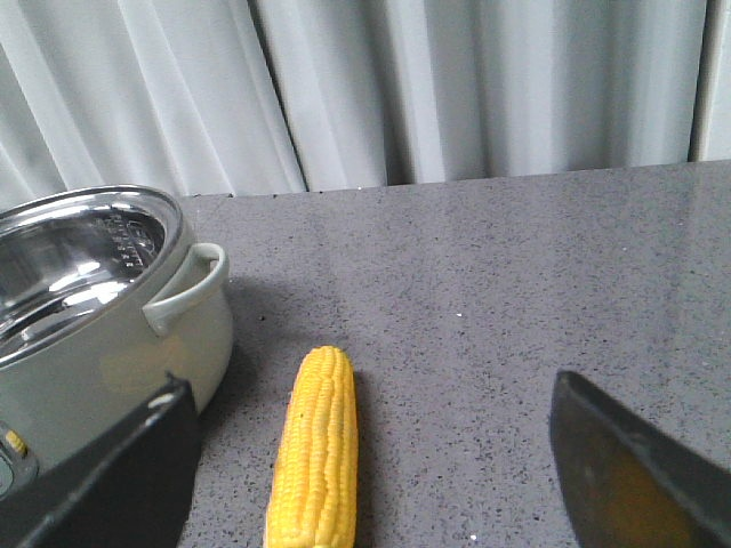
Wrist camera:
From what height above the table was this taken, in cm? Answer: 30.8 centimetres
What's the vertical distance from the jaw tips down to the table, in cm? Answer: 21.8 centimetres
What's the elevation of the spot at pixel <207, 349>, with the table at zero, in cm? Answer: 5.9 centimetres
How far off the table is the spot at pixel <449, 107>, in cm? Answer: 8.0 centimetres
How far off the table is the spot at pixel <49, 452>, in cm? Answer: 6.9 centimetres
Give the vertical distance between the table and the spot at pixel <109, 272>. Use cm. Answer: 7.1 centimetres
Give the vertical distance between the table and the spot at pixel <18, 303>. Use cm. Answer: 7.4 centimetres
